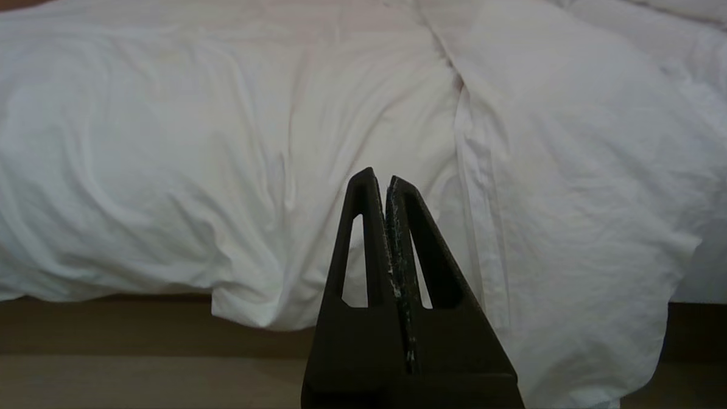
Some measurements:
[request] Given the spot at pixel x=674, y=43 and the spot at pixel x=42, y=270, return the one closer to the camera.
[reply] spot at pixel x=42, y=270
[request] distance from camera to the spot at pixel x=35, y=103, in centimeters? A rough figure will do. Digits only.
[reply] 55
[request] How far back from the lens is the spot at pixel x=23, y=204, in centimeters? A rough figure will do. Digits only.
[reply] 51
[request] Estimate the distance between the camera and the spot at pixel x=655, y=325. In centimeters, please. A rough figure will do. Digits only.
[reply] 52
